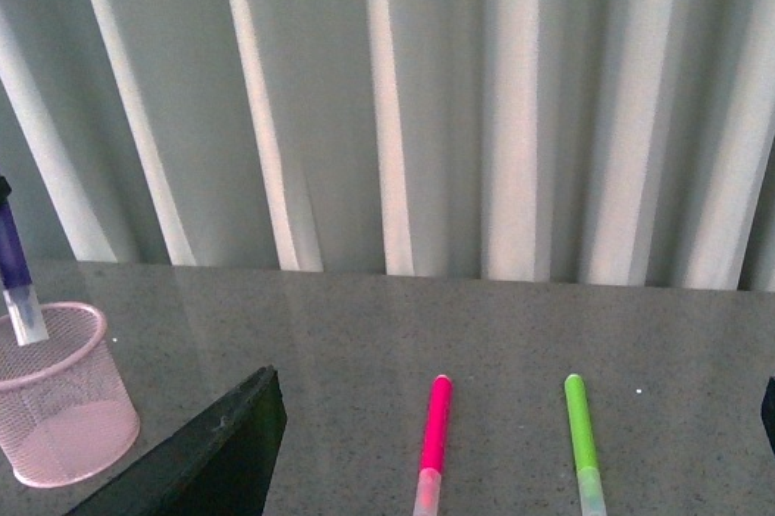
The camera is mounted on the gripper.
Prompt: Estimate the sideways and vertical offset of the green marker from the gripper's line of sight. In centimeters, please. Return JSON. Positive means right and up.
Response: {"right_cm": 7.8, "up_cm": -26.4}

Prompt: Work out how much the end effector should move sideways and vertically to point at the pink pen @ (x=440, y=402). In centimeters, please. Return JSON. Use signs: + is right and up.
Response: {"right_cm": -2.9, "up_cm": -26.4}

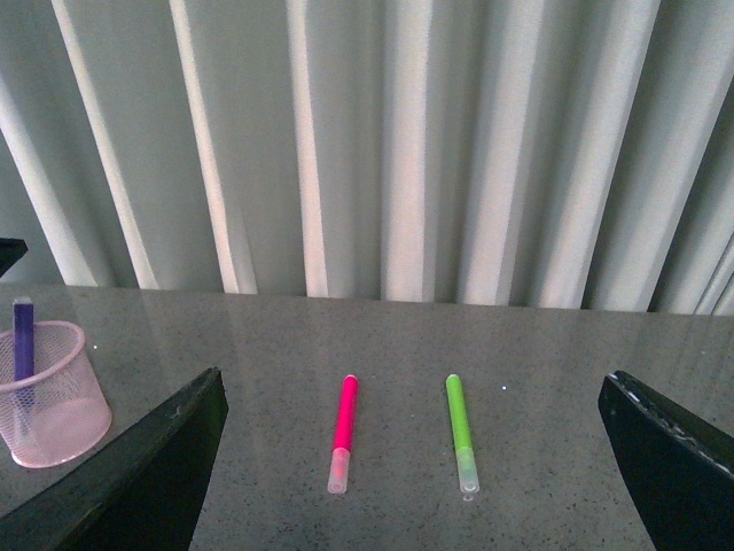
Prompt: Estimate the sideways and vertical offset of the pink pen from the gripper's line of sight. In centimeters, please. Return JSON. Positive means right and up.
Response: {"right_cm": -2.8, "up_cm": -26.3}

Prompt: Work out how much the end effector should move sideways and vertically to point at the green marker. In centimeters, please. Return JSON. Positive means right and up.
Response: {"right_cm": 7.9, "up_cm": -26.2}

